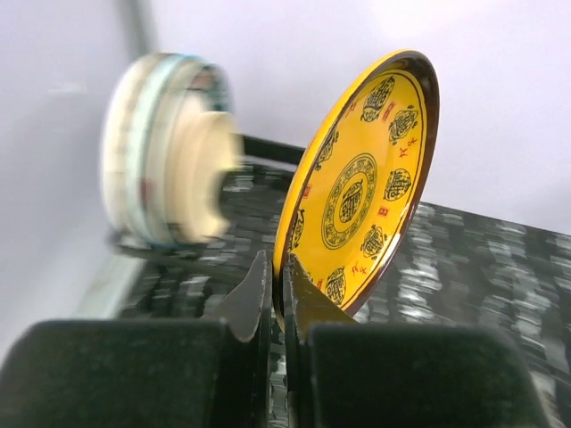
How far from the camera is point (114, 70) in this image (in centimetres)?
53.2

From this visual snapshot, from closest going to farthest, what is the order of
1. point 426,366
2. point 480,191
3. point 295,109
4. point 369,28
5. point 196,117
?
point 426,366, point 196,117, point 369,28, point 295,109, point 480,191

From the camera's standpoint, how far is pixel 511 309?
64.5 cm

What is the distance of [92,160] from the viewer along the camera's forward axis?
0.531 meters

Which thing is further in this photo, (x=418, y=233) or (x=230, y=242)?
(x=418, y=233)

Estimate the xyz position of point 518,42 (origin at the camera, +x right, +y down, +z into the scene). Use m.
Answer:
(0.326, -0.246, 0.483)

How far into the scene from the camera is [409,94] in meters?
0.188

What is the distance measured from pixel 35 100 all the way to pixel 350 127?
414 mm

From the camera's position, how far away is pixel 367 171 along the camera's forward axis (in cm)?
20.2

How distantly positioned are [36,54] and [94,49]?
100mm

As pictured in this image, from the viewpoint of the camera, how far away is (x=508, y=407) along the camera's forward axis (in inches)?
1.16

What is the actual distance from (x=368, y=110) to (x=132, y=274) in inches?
21.83

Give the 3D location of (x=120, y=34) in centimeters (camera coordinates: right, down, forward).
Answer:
(-25.4, -28.0, 52.6)

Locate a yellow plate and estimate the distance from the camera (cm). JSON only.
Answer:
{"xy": [366, 178], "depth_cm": 20.4}

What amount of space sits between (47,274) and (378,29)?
23.51 inches

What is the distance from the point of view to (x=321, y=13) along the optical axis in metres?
0.506

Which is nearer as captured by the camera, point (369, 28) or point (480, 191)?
point (369, 28)

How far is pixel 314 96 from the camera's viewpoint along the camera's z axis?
0.623 metres
